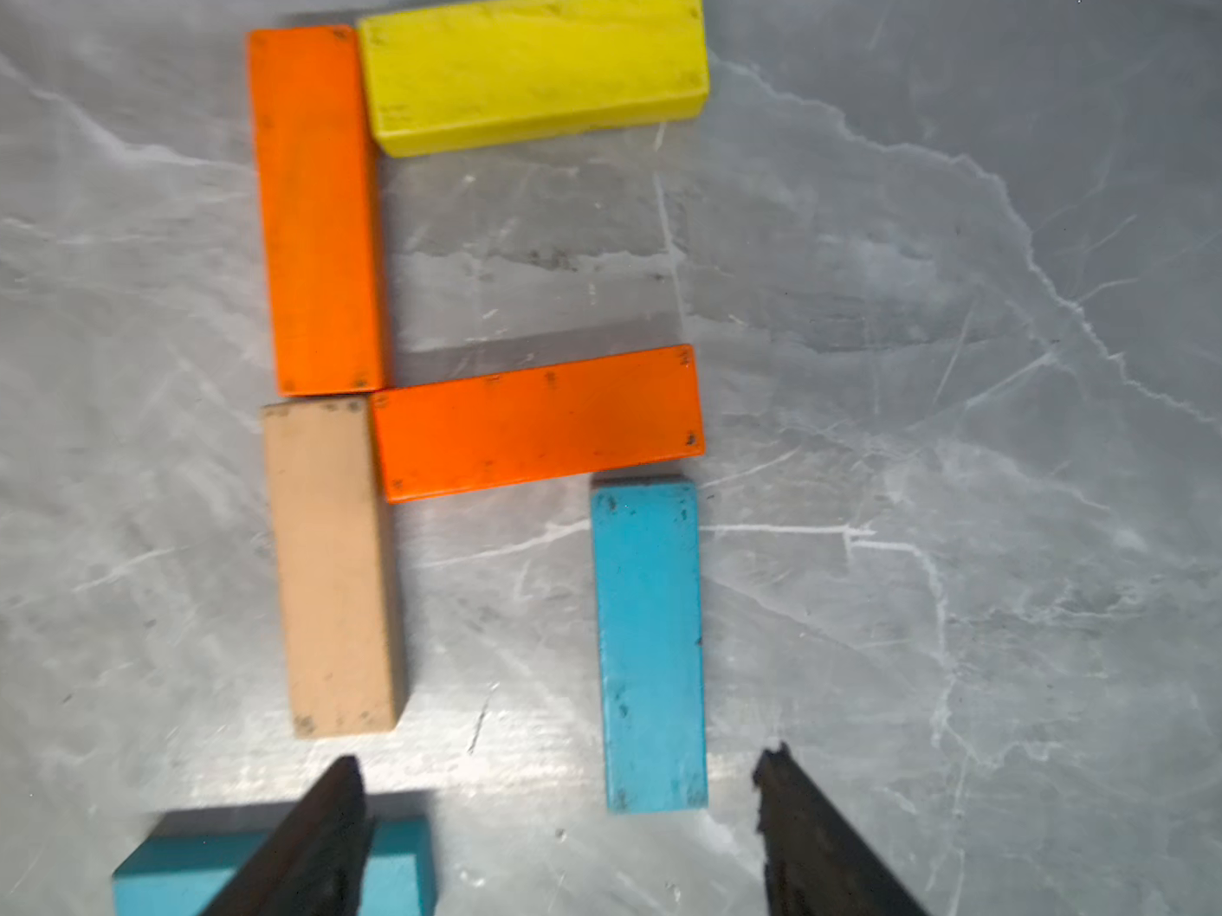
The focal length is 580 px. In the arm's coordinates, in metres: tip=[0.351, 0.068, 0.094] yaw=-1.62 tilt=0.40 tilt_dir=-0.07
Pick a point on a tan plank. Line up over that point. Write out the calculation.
Tan plank: pixel (338, 580)
Going straight down, the gripper lands at: (566, 611)
Error right in the picture ≈ -0.065 m
Error up in the picture ≈ 0.014 m
Picture right, in the arm's axes = (cos(yaw), sin(yaw)) = (cos(-1.62), sin(-1.62)) = (-0.049, -0.999)
Picture up, in the arm's axes = (-sin(yaw), cos(yaw)) = (0.999, -0.049)
Move = error right × picture right + error up × picture up = -0.065 × (-0.049, -0.999) + 0.014 × (0.999, -0.049) = (0.017, 0.064) m
Goal = tip + move = (0.351, 0.068) + (0.017, 0.064) = (0.368, 0.132) m
Distance to move = √(0.017² + 0.064²) = 0.066 m
Already lined up (within 0.02 m)? 0.066 ≥ 0.02, so no
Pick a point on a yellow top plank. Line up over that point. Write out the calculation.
Yellow top plank: pixel (528, 60)
Going straight down, the gripper lands at: (566, 611)
Error right in the picture ≈ -0.011 m
Error up in the picture ≈ 0.145 m
Picture right, in the arm's axes = (cos(yaw), sin(yaw)) = (cos(-1.62), sin(-1.62)) = (-0.049, -0.999)
Picture up, in the arm's axes = (-sin(yaw), cos(yaw)) = (0.999, -0.049)
Move = error right × picture right + error up × picture up = -0.011 × (-0.049, -0.999) + 0.145 × (0.999, -0.049) = (0.145, 0.004) m
Goal = tip + move = (0.351, 0.068) + (0.145, 0.004) = (0.496, 0.072) m
Distance to move = √(0.145² + 0.004²) = 0.145 m
Already lined up (within 0.02 m)? 0.145 ≥ 0.02, so no
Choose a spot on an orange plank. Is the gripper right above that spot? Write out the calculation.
Orange plank: pixel (313, 175)
Going straight down, the gripper lands at: (566, 611)
Error right in the picture ≈ -0.068 m
Error up in the picture ≈ 0.117 m
Picture right, in the arm's axes = (cos(yaw), sin(yaw)) = (cos(-1.62), sin(-1.62)) = (-0.049, -0.999)
Picture up, in the arm's axes = (-sin(yaw), cos(yaw)) = (0.999, -0.049)
Move = error right × picture right + error up × picture up = -0.068 × (-0.049, -0.999) + 0.117 × (0.999, -0.049) = (0.120, 0.062) m
Goal = tip + move = (0.351, 0.068) + (0.120, 0.062) = (0.471, 0.130) m
Distance to move = √(0.120² + 0.062²) = 0.135 m
Lined up (within 0.02 m)? 0.135 ≥ 0.02, so no
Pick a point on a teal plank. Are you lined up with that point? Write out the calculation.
Teal plank: pixel (652, 648)
Going straight down, the gripper lands at: (566, 611)
Error right in the picture ≈ 0.025 m
Error up in the picture ≈ -0.005 m
Picture right, in the arm's axes = (cos(yaw), sin(yaw)) = (cos(-1.62), sin(-1.62)) = (-0.049, -0.999)
Picture up, in the arm's axes = (-sin(yaw), cos(yaw)) = (0.999, -0.049)
Move = error right × picture right + error up × picture up = 0.025 × (-0.049, -0.999) + (-0.005) × (0.999, -0.049) = (-0.006, -0.025) m
Goal = tip + move = (0.351, 0.068) + (-0.006, -0.025) = (0.345, 0.043) m
Distance to move = √((-0.006)² + (-0.025)²) = 0.026 m
Lined up (within 0.02 m)? 0.026 ≥ 0.02, so no
